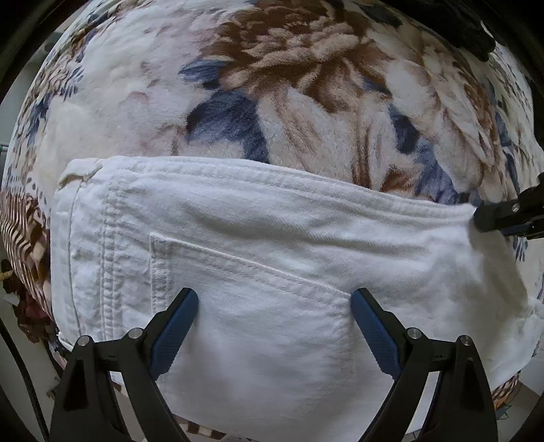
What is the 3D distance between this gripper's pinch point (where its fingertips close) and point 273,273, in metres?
0.028

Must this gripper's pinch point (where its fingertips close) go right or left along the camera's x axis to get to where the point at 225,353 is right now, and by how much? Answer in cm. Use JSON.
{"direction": "left", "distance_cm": 2.7}

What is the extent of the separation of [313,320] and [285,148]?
96 millimetres

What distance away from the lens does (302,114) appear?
0.357 feet

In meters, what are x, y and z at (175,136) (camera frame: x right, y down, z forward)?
(-0.061, -0.059, 0.112)

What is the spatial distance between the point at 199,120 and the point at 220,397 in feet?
0.589

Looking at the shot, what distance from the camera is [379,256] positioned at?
105mm

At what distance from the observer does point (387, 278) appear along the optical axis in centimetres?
10.4

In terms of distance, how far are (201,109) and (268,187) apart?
7.2 cm

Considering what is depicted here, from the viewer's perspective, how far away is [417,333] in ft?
0.202

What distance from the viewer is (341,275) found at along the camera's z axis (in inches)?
4.13

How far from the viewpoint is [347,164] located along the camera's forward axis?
0.359 ft

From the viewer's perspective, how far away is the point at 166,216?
10.3 centimetres

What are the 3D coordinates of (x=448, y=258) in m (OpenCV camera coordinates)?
(0.116, 0.018, 0.099)

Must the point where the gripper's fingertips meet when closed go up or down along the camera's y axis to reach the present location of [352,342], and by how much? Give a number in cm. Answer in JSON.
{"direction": "down", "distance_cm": 3.5}

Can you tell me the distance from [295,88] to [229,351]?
0.167 metres

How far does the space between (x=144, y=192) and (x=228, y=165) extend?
51 mm

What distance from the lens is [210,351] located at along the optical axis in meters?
0.107

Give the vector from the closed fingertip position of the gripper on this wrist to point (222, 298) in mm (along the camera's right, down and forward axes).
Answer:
(-26, 2, -23)

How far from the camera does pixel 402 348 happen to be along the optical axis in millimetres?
58

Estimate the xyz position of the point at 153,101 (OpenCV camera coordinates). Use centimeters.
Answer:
(-8.6, -9.4, 11.3)

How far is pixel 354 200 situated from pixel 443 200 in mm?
79
